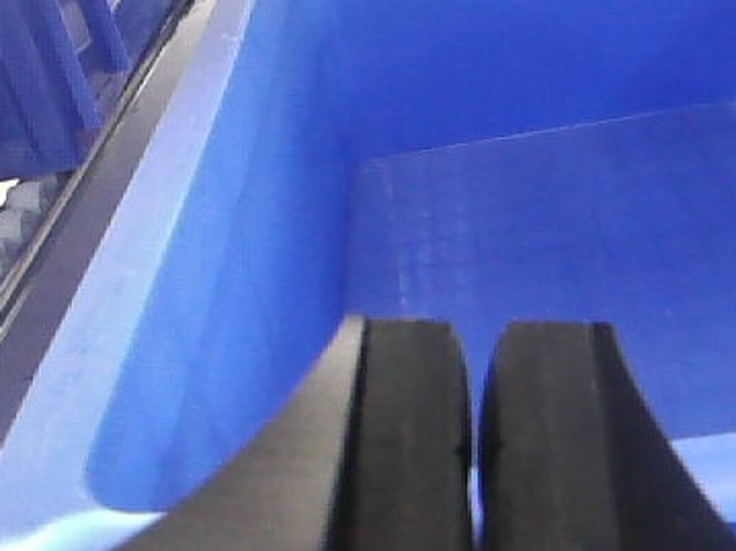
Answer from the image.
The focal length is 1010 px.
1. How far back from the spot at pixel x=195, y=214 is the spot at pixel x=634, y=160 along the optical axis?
267 mm
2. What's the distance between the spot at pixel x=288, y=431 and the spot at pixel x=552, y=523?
27 mm
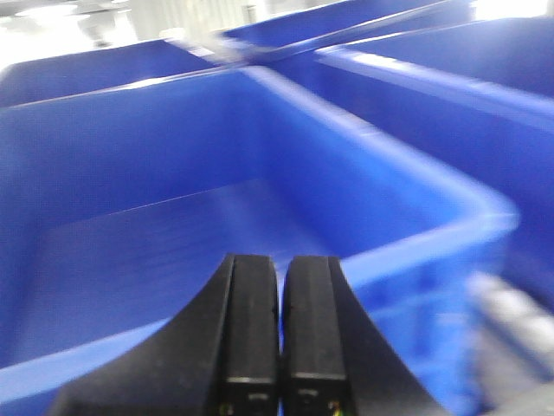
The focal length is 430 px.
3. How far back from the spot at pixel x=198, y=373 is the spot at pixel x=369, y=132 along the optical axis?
249 mm
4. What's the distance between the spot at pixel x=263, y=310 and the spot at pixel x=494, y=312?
334 mm
